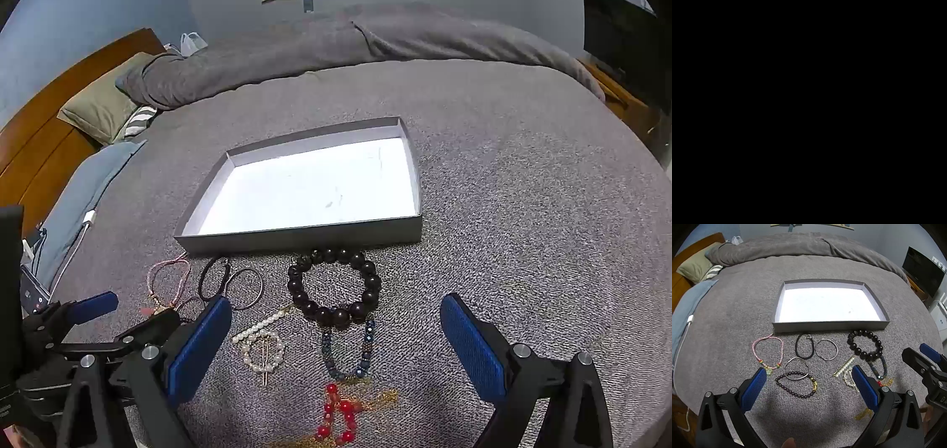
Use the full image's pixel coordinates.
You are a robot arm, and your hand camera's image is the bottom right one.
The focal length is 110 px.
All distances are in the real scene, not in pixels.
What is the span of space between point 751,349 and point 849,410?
24.0 cm

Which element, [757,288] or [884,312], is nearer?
[884,312]

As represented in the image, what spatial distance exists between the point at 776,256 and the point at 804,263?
0.916 ft

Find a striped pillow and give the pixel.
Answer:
(712,271)

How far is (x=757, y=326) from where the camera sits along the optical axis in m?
0.252

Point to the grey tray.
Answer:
(830,326)

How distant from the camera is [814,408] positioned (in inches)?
6.04

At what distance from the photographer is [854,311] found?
27.8 centimetres

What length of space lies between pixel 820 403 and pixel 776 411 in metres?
0.080

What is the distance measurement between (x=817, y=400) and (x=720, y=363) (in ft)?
0.789

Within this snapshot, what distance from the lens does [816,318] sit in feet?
0.867

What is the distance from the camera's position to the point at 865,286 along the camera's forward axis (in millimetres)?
316

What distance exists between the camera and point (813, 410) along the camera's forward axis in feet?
0.500

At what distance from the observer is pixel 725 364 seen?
0.187 meters

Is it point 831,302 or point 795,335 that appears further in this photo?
point 831,302

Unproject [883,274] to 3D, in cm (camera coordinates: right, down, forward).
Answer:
(49.9, -42.8, 48.8)

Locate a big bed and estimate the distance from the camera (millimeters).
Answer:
[740, 306], 293 millimeters

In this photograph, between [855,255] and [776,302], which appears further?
[855,255]

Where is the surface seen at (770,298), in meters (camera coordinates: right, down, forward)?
(-0.123, -0.124, 0.308)

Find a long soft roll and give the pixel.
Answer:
(774,249)

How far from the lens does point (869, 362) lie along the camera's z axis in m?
0.197

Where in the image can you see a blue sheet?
(687, 304)

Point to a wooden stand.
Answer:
[916, 286]
